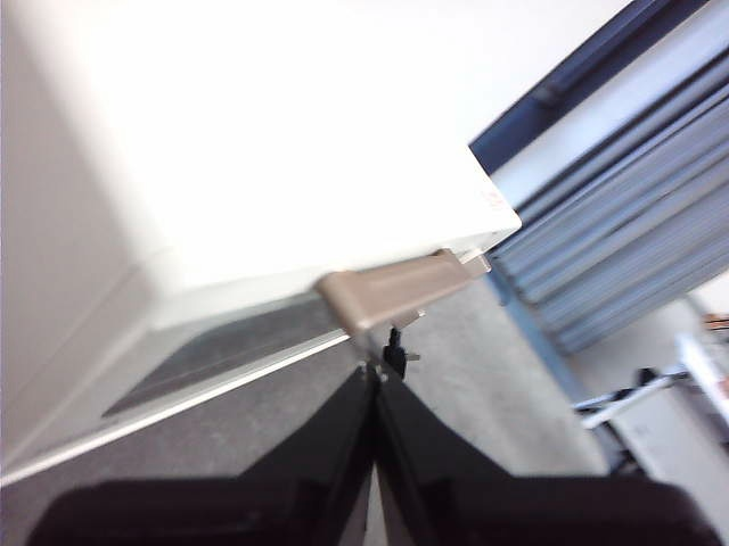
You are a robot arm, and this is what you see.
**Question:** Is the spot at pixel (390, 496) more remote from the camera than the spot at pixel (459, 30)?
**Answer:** no

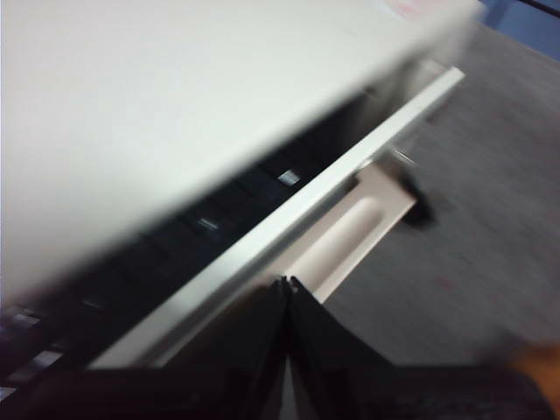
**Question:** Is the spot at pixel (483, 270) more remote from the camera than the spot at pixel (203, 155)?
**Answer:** yes

